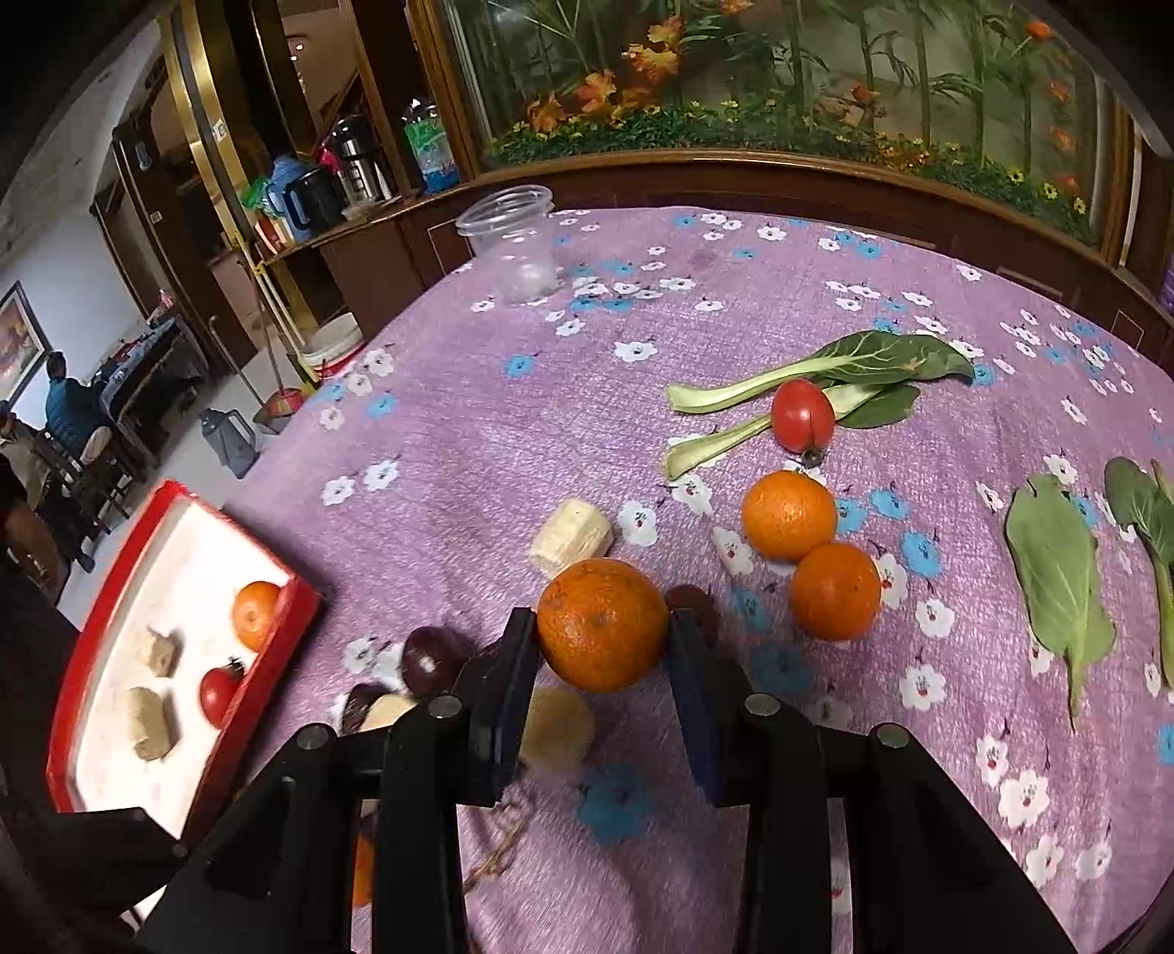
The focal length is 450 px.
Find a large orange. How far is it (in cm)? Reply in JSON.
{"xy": [601, 614], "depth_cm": 10.9}
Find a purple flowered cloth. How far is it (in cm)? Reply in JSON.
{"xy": [413, 481], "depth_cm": 22.6}
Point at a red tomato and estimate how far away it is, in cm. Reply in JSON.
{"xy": [800, 412], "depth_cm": 18.1}
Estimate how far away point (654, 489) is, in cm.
19.7
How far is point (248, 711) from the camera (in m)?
0.139
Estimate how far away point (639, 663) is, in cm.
10.9
